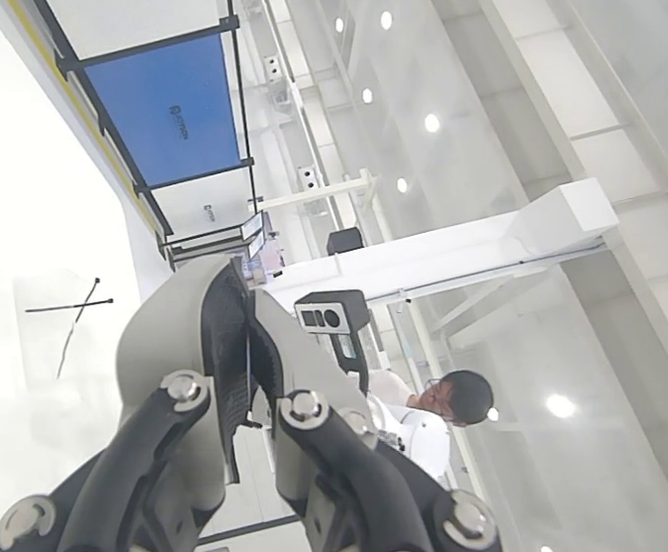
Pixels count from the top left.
Is point <256, 74> more remote from the camera than point <559, 226>?
Answer:
yes
Give me the depth of point <177, 310>. Answer in meters.
Answer:
0.10 m
Which sits closer to the camera, point <143, 149> or point <654, 256>, in this frame?
Answer:
point <143, 149>
Where along the depth axis is point <618, 18>, counting from the camera? Answer in meters.
Answer:
3.81 m
What's the camera depth reading for point <551, 303>? Answer in meters.
Answer:
4.01 m
For the log: distance between point <618, 18> and point <143, 149>? Answer in meters.
Answer:
3.64 m
Q: distance between point <559, 226> and point <654, 256>? Answer in meters.
Answer:
0.55 m
What's the as-the-crow-flies distance from point <551, 303> to point <177, 310>? Answer in meters.
Answer:
4.26 m
